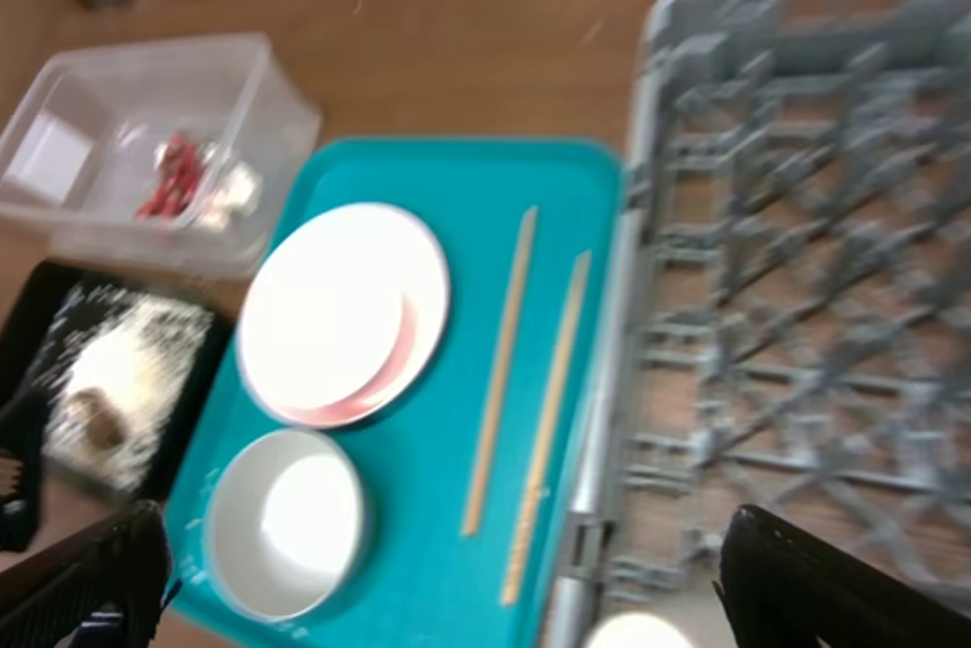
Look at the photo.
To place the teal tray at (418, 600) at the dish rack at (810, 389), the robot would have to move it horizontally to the right in the image.
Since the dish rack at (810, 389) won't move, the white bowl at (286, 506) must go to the right in the image to meet it.
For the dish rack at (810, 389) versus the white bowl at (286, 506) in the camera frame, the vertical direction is up.
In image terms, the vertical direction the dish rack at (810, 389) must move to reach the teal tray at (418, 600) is down.
